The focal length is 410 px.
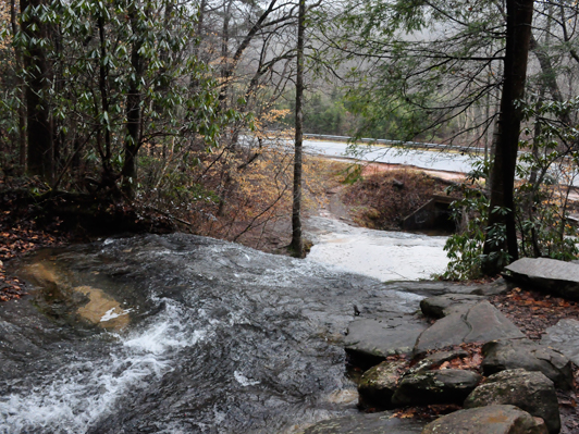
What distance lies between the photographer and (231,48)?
16.5 meters

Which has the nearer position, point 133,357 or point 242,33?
point 133,357

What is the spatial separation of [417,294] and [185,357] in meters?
4.09

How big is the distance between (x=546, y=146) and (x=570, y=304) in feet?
11.6

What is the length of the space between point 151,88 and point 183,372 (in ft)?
15.9

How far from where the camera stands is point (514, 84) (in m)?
6.54

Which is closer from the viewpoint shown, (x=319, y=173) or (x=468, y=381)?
(x=468, y=381)

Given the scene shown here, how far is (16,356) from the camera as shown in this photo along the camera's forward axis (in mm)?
4238

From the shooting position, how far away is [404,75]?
7275mm

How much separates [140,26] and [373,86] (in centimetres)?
404

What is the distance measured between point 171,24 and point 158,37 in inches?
50.6

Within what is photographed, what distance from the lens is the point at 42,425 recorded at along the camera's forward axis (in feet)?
11.3

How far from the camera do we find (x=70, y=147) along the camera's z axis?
403 inches

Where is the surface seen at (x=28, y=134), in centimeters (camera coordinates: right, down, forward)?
(-538, -171, 853)

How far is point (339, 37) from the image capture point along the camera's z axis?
24.4 ft

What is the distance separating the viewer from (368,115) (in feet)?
25.4

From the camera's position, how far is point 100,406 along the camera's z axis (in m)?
3.69

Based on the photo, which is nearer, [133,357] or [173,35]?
[133,357]

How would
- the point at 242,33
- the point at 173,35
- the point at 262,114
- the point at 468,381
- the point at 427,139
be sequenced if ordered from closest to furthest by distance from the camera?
the point at 468,381 → the point at 173,35 → the point at 427,139 → the point at 262,114 → the point at 242,33

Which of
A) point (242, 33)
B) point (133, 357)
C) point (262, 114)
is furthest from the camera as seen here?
point (242, 33)

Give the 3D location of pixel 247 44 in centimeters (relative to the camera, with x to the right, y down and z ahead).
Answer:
(-146, -604, 1421)

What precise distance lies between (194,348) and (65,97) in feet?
22.5

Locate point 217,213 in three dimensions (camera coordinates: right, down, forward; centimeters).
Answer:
(-263, -12, 1486)
